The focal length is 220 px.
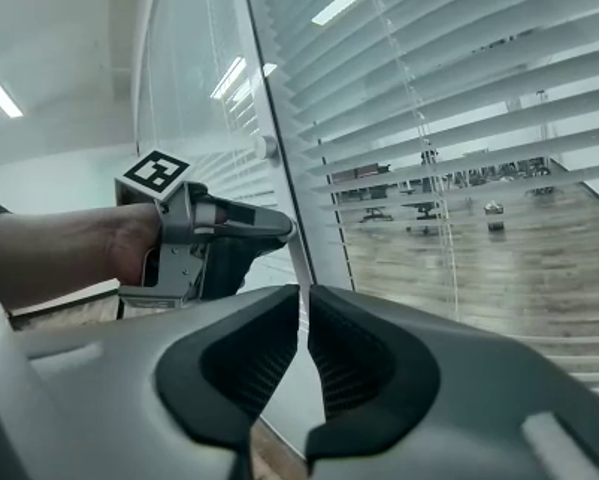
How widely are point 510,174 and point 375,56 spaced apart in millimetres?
140

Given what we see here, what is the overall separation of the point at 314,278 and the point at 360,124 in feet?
0.57

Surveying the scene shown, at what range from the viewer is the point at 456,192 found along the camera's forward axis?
0.467ft

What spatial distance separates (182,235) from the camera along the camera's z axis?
7.85 inches

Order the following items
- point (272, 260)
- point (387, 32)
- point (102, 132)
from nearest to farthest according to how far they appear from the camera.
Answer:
point (387, 32) < point (272, 260) < point (102, 132)

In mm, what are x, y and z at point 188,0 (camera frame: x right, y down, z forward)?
(-311, -602, 348)

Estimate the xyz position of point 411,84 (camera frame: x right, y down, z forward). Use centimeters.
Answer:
(8.7, -11.5, 13.2)

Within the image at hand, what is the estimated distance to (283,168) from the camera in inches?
9.21

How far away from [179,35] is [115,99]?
12.255 ft

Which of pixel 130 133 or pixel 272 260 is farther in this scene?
pixel 130 133

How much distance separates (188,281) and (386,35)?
0.27m

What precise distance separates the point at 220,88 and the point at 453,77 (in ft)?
1.22

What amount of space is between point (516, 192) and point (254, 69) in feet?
0.92

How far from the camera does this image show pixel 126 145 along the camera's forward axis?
2820 mm

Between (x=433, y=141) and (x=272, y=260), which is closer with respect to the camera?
(x=433, y=141)

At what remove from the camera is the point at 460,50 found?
9.5cm

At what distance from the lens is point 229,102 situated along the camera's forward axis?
32.1cm

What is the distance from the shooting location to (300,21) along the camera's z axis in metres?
0.17

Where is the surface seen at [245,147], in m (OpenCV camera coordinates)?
(-0.086, -0.142, 0.327)

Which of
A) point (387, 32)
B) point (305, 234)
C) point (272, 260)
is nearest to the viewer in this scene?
point (387, 32)

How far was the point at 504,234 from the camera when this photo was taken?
12.7 centimetres

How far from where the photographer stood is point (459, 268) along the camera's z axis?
16.0cm
